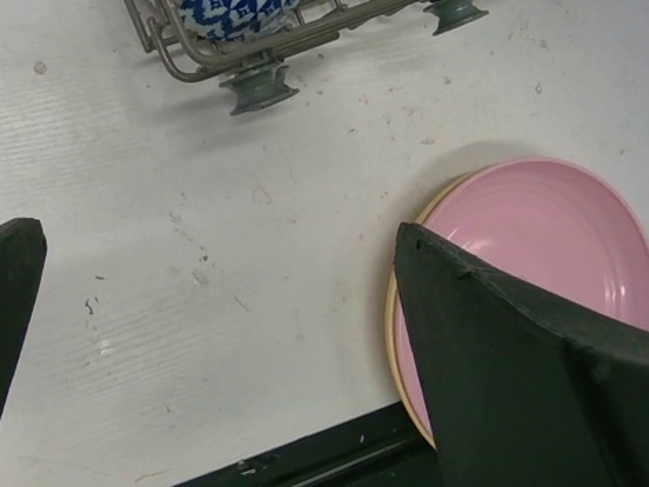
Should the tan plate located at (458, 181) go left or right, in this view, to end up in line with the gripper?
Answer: Left
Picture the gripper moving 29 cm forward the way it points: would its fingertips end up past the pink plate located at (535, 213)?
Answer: Yes
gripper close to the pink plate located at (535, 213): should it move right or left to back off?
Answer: Left
